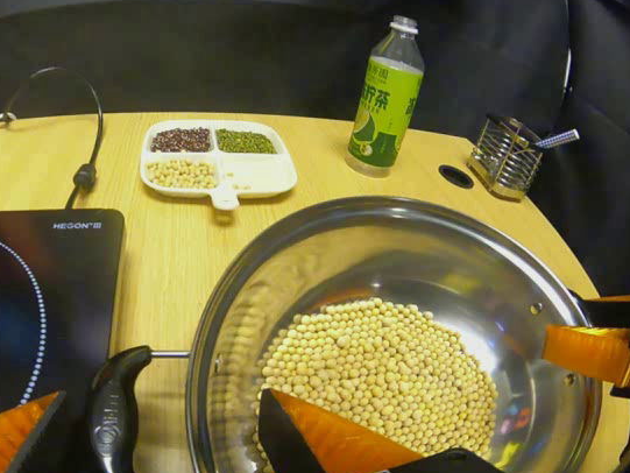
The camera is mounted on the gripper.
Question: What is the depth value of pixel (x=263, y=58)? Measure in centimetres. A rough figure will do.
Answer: 53 cm.

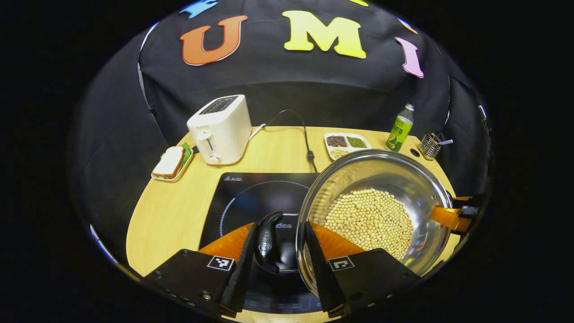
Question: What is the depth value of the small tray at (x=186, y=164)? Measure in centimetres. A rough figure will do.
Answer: 36 cm.

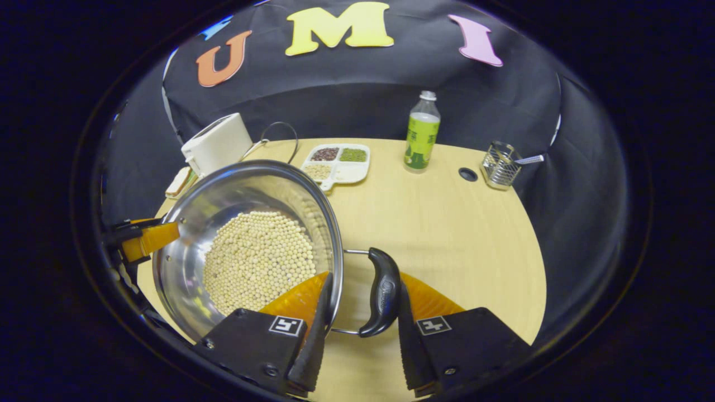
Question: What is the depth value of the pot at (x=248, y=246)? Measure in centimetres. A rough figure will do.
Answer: 20 cm.

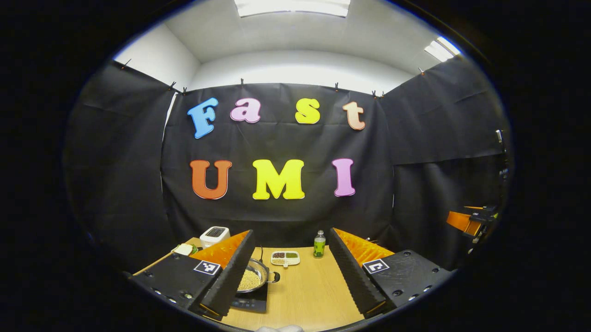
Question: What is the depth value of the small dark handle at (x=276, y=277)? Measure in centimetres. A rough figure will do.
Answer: 46 cm.

